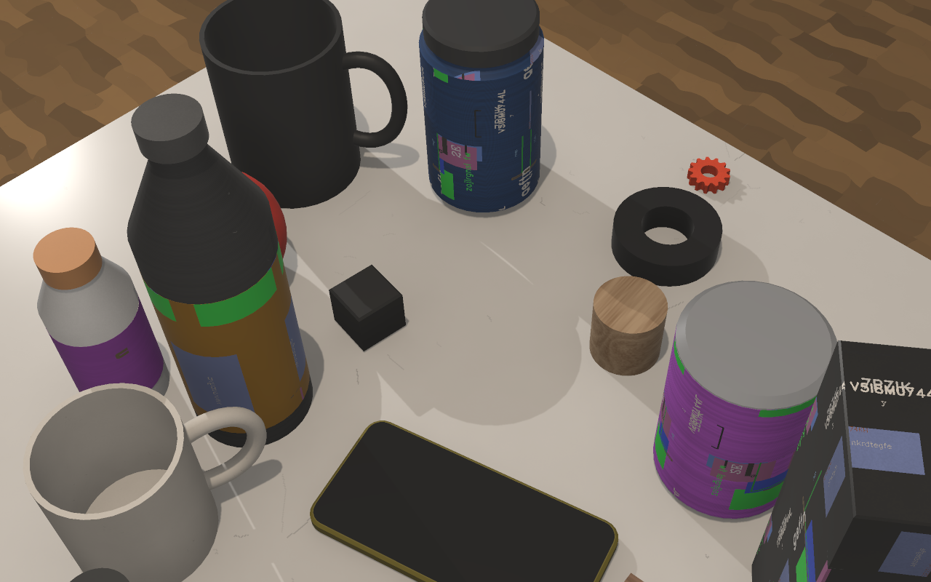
Identify whichever of the spot at [622, 335] and the spot at [838, 42] lies farther from the camera. In this photo, of the spot at [622, 335] and the spot at [838, 42], the more distant one is the spot at [838, 42].
Could you tell me how far apart the mug at [121, 464] and the jar at [482, 100] really are? Going straight from the mug at [121, 464] to the jar at [482, 100] covers 0.282 meters.
Depth estimate for the jar at [482, 100], please. Seen from the camera, the jar at [482, 100] lies at a depth of 0.635 meters.
What is the depth value of the mug at [121, 464]? The range from the camera to the mug at [121, 464] is 0.584 meters.
distance camera the spot at [95, 274] From the lens, the spot at [95, 274] is about 0.551 meters away.
